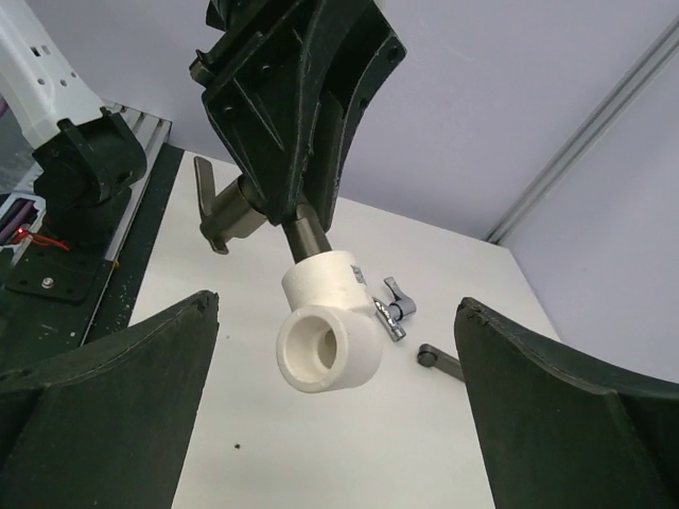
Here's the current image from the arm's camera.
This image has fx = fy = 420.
Question: the white elbow fitting less than 40 millimeters from the end effector fingertips
Answer: Yes

